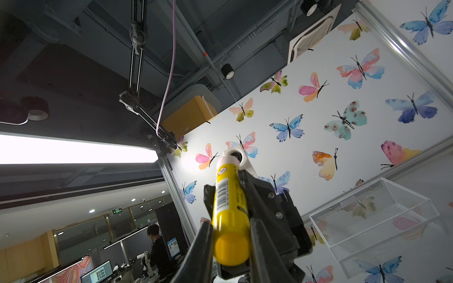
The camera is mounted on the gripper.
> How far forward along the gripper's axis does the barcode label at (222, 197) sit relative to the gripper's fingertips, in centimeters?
I'd say 2.0 centimeters.
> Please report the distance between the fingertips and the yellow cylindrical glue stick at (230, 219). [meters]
approx 0.007 meters
